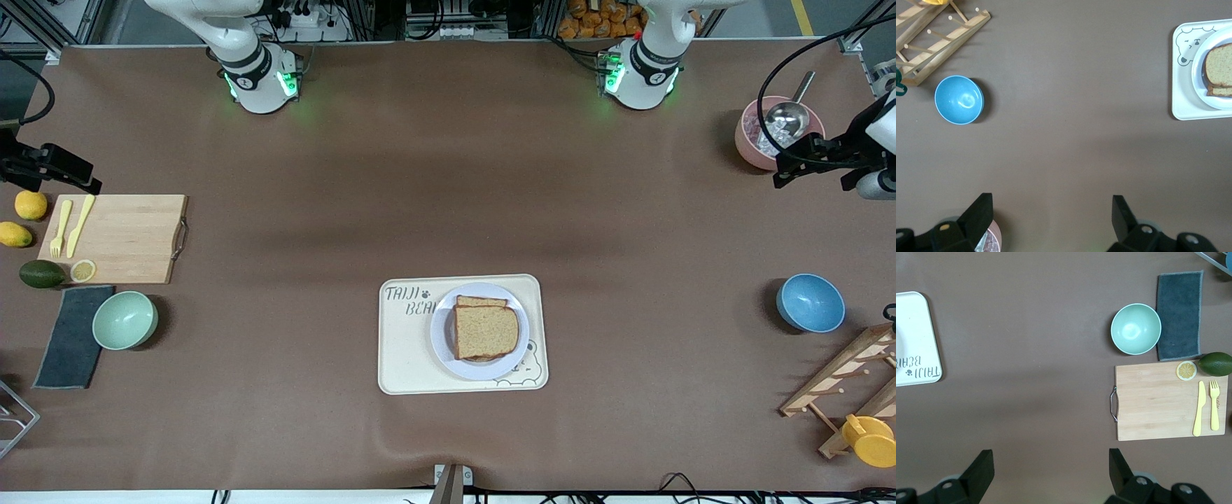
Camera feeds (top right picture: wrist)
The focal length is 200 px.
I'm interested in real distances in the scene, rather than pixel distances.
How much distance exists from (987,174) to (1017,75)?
322 mm

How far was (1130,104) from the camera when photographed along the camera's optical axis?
0.597m

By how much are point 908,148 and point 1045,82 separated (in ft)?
1.584

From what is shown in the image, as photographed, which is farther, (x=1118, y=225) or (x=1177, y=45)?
(x=1177, y=45)

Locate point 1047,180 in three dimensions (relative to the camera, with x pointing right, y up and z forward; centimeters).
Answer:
(-5.6, -16.4, 64.1)

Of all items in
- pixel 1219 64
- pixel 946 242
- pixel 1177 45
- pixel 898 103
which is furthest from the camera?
pixel 898 103

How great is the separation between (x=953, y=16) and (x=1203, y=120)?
78.6 centimetres

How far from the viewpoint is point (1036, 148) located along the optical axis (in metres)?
0.626

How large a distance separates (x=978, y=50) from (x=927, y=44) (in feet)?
0.498

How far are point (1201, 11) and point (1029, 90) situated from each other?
520 millimetres

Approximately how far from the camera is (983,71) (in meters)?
0.592

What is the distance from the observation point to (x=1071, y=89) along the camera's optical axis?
1.948 feet

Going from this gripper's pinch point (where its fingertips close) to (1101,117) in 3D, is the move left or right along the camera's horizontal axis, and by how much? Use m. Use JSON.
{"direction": "right", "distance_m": 0.115}

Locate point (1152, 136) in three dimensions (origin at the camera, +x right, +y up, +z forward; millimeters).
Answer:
(261, -26, 611)

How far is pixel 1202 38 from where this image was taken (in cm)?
56.5

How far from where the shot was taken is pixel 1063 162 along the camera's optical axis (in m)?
0.631

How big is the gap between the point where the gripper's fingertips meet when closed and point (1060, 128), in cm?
45.4

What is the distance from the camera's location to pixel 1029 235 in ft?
2.213

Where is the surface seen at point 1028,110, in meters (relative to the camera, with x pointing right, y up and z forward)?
(-0.110, 0.053, 0.607)

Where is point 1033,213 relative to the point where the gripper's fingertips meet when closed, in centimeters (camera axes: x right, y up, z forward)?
(-9.3, -21.5, 49.7)

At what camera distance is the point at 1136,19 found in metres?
0.558

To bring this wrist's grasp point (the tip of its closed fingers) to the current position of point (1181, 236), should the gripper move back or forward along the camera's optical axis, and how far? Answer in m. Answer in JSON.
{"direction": "back", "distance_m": 0.066}

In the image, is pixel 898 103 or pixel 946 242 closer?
pixel 946 242

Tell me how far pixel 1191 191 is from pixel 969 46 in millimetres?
802

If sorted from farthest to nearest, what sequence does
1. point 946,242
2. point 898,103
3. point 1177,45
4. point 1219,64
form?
point 898,103, point 1177,45, point 1219,64, point 946,242

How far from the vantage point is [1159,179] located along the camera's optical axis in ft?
2.071

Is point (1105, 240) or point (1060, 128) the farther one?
point (1105, 240)
